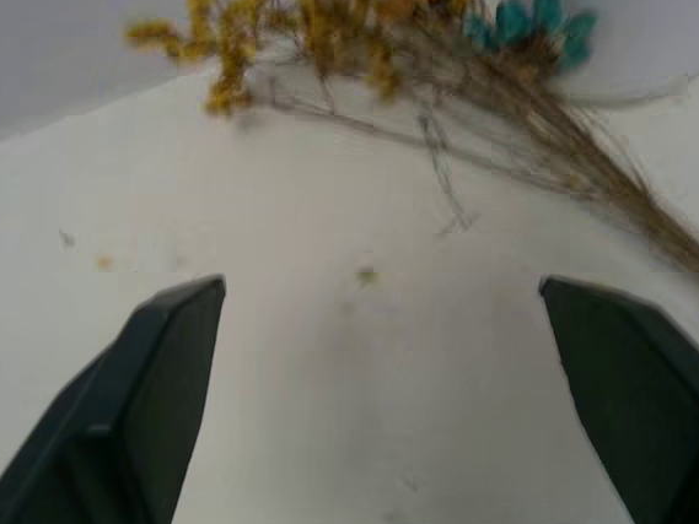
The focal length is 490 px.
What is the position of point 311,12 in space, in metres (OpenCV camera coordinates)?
(-0.018, -0.116, 0.222)

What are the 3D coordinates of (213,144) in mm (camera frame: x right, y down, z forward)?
(-71, -62, 251)

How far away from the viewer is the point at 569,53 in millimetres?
185

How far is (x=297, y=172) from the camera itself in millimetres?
227

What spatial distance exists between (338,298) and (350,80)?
12.9cm

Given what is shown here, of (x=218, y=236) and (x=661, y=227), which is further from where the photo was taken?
(x=218, y=236)

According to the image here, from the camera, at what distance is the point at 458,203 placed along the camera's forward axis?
0.198 metres

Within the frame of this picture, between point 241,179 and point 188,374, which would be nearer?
point 188,374

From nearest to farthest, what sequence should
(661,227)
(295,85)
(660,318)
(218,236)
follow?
1. (660,318)
2. (661,227)
3. (218,236)
4. (295,85)

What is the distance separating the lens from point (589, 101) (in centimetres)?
19.4

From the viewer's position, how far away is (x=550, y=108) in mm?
207

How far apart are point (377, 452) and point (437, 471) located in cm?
1.9

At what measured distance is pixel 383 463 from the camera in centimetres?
15.0

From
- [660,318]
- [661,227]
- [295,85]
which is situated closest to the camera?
[660,318]

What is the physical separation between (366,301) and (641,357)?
11.5cm

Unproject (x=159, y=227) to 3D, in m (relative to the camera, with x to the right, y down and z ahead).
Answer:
(-0.091, -0.016, 0.227)

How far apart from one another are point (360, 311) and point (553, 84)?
0.123m

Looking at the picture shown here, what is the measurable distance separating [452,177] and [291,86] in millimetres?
111

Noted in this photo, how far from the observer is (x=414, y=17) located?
0.232 meters

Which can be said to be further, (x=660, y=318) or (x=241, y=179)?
(x=241, y=179)

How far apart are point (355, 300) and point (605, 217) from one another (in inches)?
3.79

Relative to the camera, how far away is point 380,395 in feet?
0.528

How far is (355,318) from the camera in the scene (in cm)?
17.9
